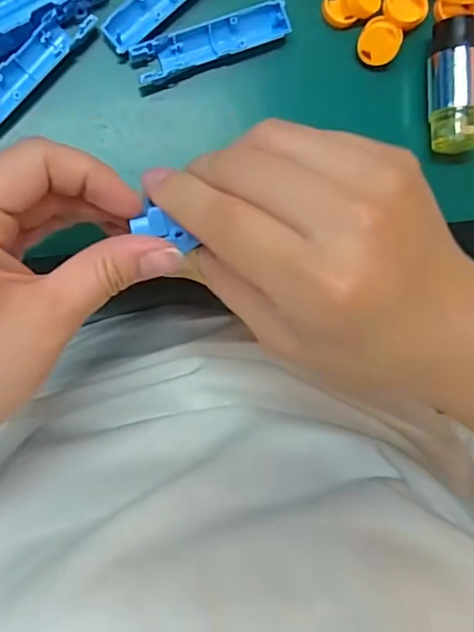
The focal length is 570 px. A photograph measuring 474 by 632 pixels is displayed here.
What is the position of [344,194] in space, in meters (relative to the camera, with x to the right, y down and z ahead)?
(0.032, -0.039, 0.179)

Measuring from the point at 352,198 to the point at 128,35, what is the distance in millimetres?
160

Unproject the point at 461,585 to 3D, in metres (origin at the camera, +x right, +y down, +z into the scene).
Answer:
(0.082, 0.099, 0.237)

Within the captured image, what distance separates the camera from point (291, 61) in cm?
30.3

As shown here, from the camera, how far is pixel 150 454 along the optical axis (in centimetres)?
29.3

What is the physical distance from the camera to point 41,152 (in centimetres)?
17.8

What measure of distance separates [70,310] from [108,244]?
0.092 feet

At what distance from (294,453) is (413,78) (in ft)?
0.66

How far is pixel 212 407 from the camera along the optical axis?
0.31 meters

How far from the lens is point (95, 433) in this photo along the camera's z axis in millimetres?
302

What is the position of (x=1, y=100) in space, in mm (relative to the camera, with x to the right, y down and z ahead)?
(-115, -105, 255)

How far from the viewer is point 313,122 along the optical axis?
0.32m

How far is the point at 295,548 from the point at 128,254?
0.439 feet

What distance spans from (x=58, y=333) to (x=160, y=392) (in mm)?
132

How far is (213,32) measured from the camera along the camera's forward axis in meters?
0.27

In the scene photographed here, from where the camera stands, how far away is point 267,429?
1.005 feet

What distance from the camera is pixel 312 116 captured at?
1.042 feet

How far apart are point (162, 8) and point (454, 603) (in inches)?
11.07
